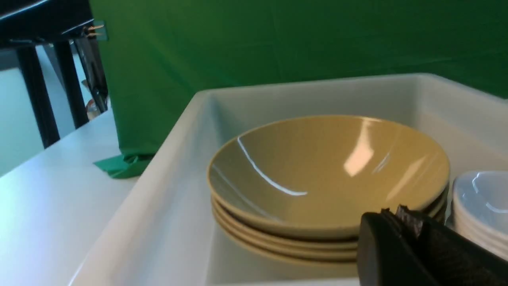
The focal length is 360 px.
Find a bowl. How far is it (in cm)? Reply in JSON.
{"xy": [330, 174], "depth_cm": 41.7}
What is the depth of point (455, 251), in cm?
9.1
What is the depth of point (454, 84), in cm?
54.9
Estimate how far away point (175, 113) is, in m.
0.711
